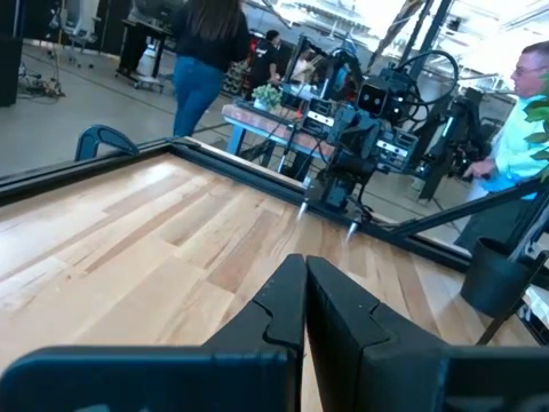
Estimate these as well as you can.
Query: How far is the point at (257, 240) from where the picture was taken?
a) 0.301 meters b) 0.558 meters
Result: b
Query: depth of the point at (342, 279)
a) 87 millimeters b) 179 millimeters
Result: a
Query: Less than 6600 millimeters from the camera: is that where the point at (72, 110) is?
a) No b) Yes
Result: b
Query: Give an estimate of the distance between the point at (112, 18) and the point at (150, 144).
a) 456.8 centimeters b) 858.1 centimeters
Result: a
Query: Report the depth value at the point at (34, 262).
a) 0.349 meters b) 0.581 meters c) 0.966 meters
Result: a
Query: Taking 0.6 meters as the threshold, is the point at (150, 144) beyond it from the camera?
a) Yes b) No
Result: a
